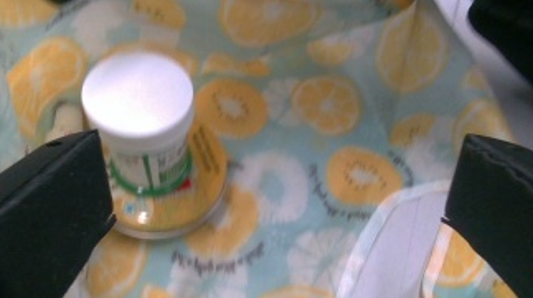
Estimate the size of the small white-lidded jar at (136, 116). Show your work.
True size: about 6.3 cm
Opposite edges: (136, 51), (136, 191)
Size in the image = 191 - 51 = 140 px
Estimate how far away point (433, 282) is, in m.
0.198
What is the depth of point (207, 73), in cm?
24.3
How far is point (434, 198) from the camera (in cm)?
22.4
